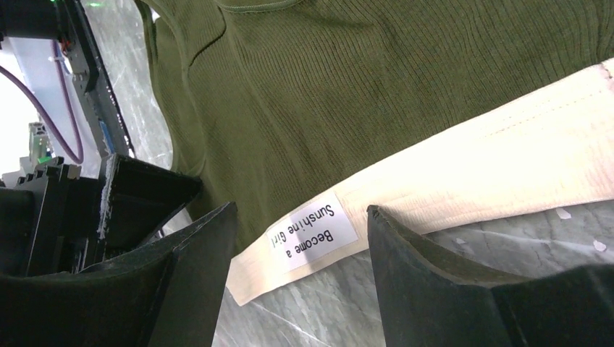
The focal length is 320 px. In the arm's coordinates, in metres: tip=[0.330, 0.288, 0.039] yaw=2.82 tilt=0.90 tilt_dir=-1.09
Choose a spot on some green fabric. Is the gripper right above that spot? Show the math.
Green fabric: at (305, 86)
Where the gripper would land: (329, 198)
Error right in the picture ≈ -0.014 m
Error up in the picture ≈ 0.057 m
Picture right, in the arm's axes = (cos(yaw), sin(yaw)) = (cos(2.82), sin(2.82)) = (-0.949, 0.316)
Picture up, in the arm's axes = (-sin(yaw), cos(yaw)) = (-0.316, -0.949)
Move = error right · picture right + error up · picture up = -0.014 · (-0.949, 0.316) + 0.057 · (-0.316, -0.949) = (-0.005, -0.059) m
New position = tip + move = (0.330, 0.288) + (-0.005, -0.059) = (0.325, 0.229) m
Distance to move = √((-0.005)² + (-0.059)²) = 0.059 m
Lined up (within 0.02 m)? 0.059 ≥ 0.02, so no
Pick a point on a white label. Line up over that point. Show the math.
White label: at (314, 231)
Where the gripper would land: (329, 198)
Error right in the picture ≈ -0.009 m
Error up in the picture ≈ -0.022 m
Picture right, in the arm's axes = (cos(yaw), sin(yaw)) = (cos(2.82), sin(2.82)) = (-0.949, 0.316)
Picture up, in the arm's axes = (-sin(yaw), cos(yaw)) = (-0.316, -0.949)
Move = error right · picture right + error up · picture up = -0.009 · (-0.949, 0.316) + (-0.022) · (-0.316, -0.949) = (0.015, 0.018) m
New position = tip + move = (0.330, 0.288) + (0.015, 0.018) = (0.345, 0.306) m
Distance to move = √(0.015² + 0.018²) = 0.023 m
Lined up before the move (within 0.02 m)? 0.023 ≥ 0.02, so no
